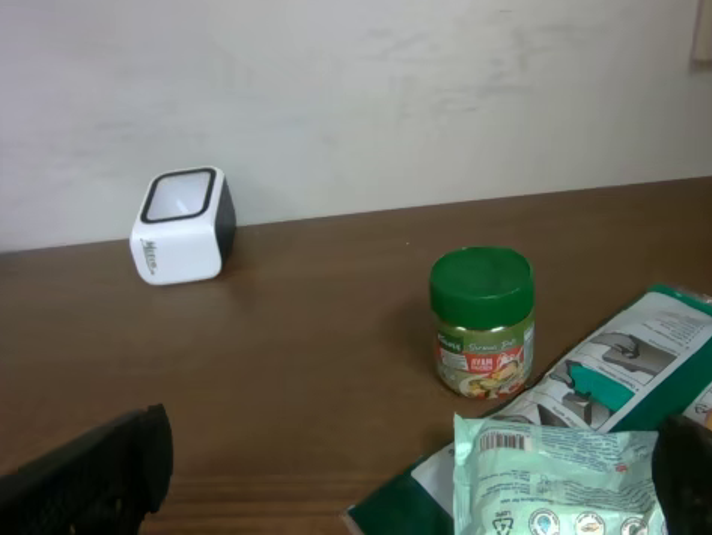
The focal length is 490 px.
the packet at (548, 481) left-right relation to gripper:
right
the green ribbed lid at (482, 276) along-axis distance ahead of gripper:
20 cm
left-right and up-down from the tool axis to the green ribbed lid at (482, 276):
right: 5 cm, down: 6 cm
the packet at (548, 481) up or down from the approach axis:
down
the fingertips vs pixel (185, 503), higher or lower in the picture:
higher
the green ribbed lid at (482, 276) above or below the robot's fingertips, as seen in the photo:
above
